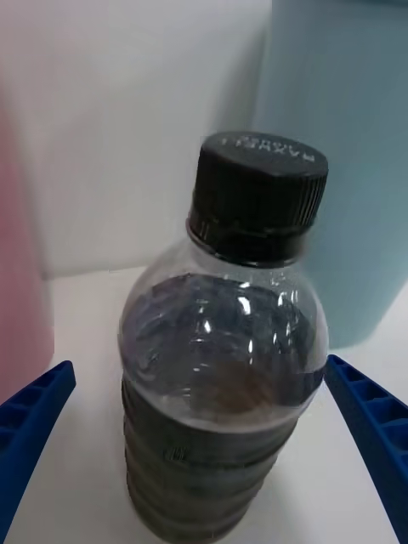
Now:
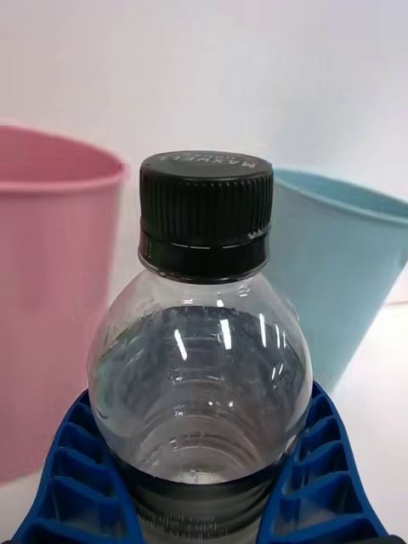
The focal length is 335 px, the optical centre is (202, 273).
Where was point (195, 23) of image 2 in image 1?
out of view
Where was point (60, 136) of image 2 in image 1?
out of view
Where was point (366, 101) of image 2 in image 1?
out of view
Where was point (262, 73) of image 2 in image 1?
out of view
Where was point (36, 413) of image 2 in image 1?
out of view
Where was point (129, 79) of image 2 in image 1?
out of view
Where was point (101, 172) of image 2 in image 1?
out of view
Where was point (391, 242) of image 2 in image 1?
out of view
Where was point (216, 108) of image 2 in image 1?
out of view
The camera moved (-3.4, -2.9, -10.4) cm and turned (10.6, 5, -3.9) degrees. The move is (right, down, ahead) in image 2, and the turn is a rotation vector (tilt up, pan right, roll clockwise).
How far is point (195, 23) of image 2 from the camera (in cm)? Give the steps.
Same point in image 1: out of view, so can't triangulate
Estimated depth ≈ 27.0 cm
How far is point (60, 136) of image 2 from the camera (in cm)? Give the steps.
Same point in image 1: out of view, so can't triangulate
Estimated depth ≈ 26.5 cm
